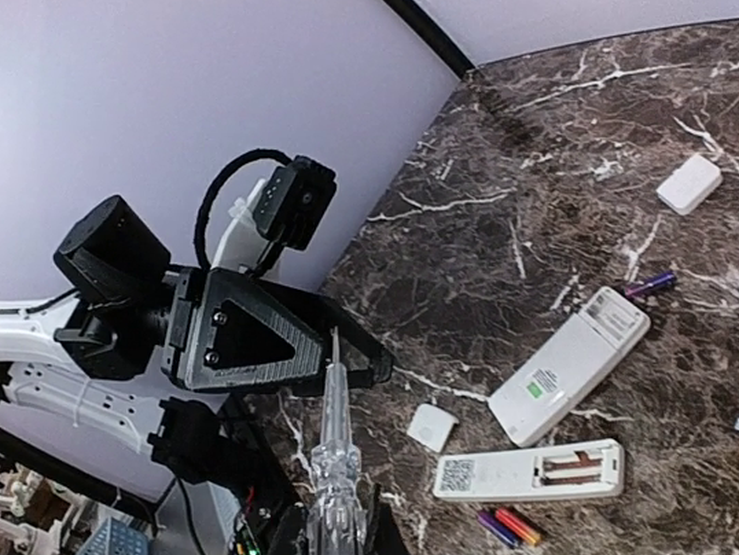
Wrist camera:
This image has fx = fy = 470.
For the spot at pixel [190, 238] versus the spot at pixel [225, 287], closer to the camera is the spot at pixel [225, 287].
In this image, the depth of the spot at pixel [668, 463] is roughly two hundred forty-four millimetres.
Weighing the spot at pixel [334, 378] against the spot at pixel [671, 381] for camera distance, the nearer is the spot at pixel [334, 378].
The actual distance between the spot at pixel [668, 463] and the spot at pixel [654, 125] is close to three hundred twenty-seven millimetres.
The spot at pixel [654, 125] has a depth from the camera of four hundred two millimetres.
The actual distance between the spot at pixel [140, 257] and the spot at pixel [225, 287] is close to ninety-eight millimetres.
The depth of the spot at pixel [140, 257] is two hundred eighty-four millimetres.
